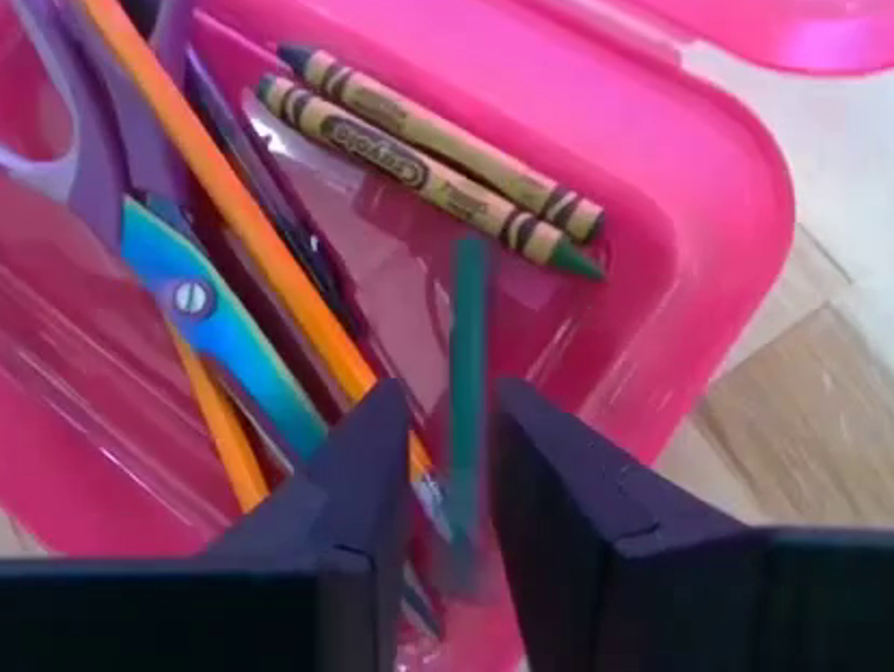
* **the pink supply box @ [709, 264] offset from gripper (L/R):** 2.3 inches right.
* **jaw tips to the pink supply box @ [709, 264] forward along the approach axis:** 1.6 inches.
